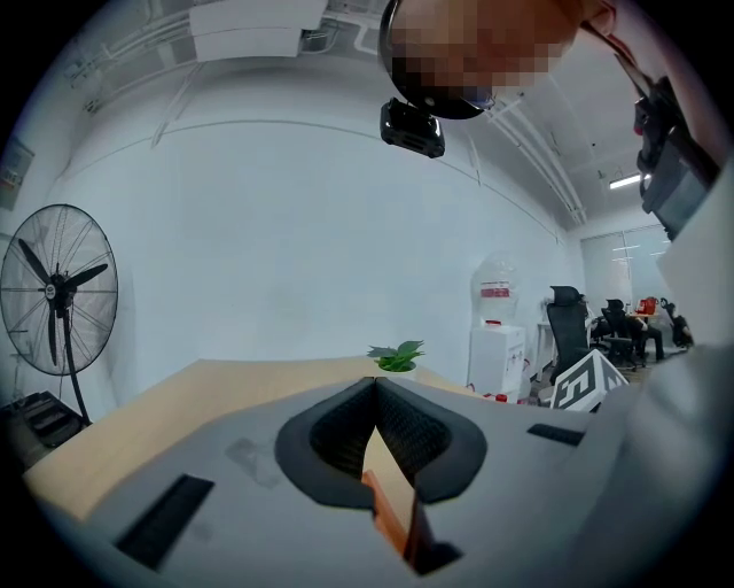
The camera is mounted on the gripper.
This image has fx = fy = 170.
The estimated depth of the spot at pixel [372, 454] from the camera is 241 mm.
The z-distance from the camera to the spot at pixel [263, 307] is 697 mm.
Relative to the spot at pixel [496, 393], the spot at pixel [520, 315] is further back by 530 mm.
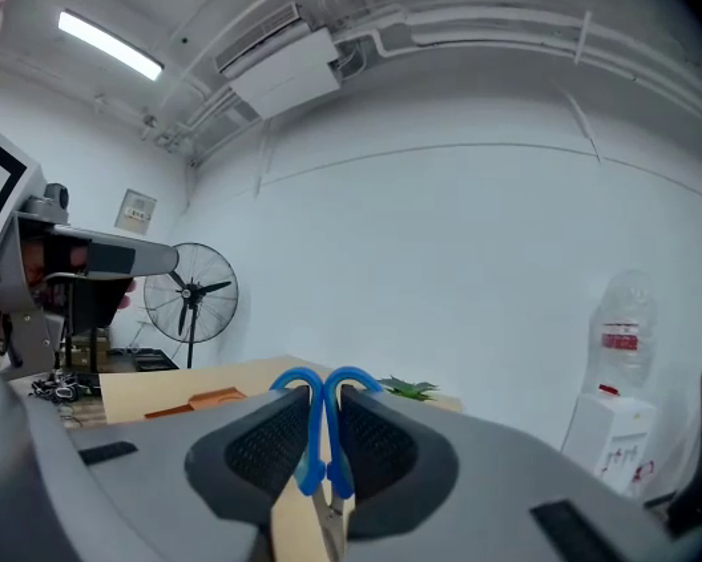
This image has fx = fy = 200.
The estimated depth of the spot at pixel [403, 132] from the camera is 1181 mm.
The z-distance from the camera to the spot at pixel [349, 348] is 1044 mm.
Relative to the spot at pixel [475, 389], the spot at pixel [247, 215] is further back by 844 mm.
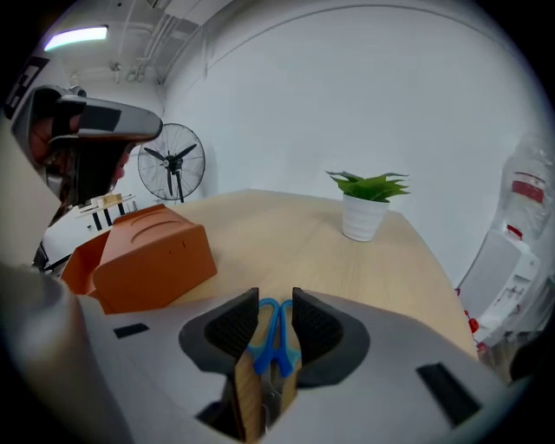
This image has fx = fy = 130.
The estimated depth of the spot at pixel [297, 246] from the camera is 257 mm.
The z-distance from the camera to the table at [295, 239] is 282 mm.
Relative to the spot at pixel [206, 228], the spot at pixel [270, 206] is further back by 190 mm.
